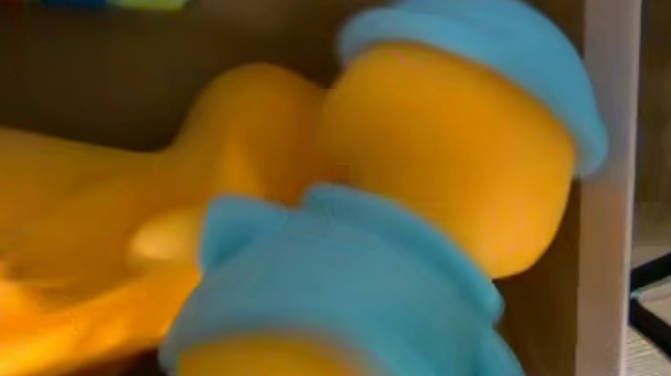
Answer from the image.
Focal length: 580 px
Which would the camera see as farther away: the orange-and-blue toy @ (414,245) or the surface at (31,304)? the surface at (31,304)
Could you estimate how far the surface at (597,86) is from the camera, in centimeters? 11.4 centimeters
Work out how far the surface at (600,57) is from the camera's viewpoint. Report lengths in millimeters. 114 millimeters
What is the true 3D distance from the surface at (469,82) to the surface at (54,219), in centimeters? 8.2 centimeters
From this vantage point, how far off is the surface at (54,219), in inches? 4.5 inches
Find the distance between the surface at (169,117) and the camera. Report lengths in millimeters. 175 millimeters
